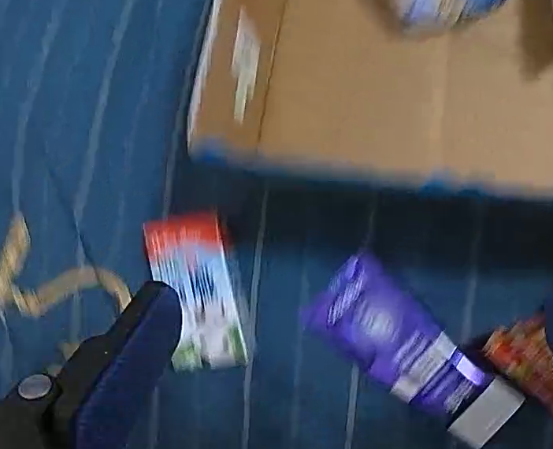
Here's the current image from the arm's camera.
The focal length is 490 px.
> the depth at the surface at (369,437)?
0.325 metres
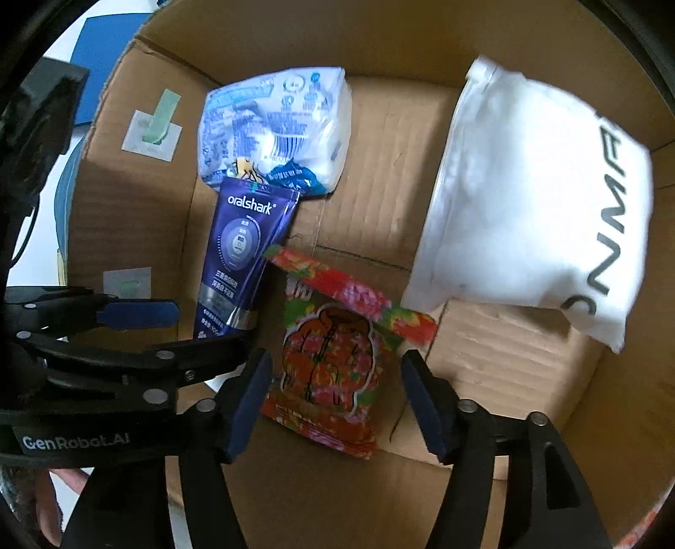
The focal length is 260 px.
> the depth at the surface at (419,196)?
0.127 metres
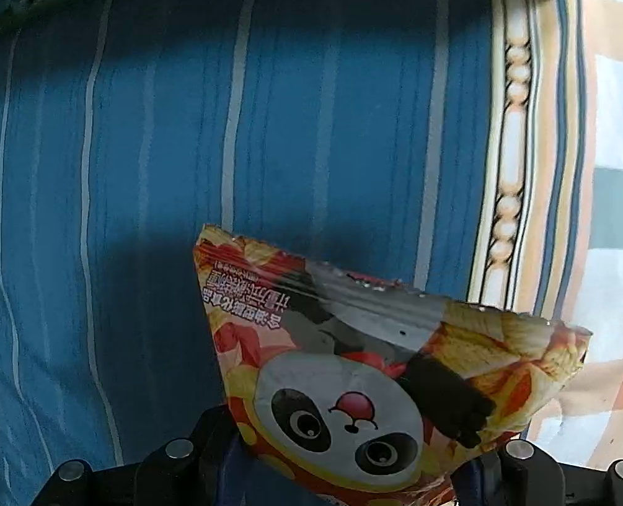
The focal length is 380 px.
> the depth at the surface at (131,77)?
0.139 metres
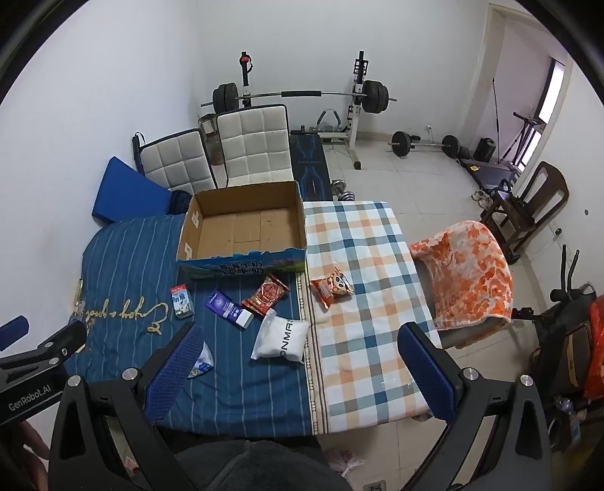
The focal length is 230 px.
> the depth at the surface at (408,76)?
1.724 metres
